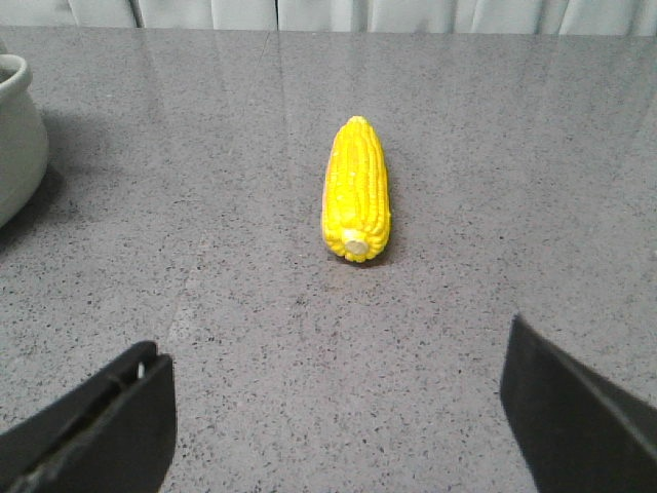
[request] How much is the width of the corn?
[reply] 0.048 meters
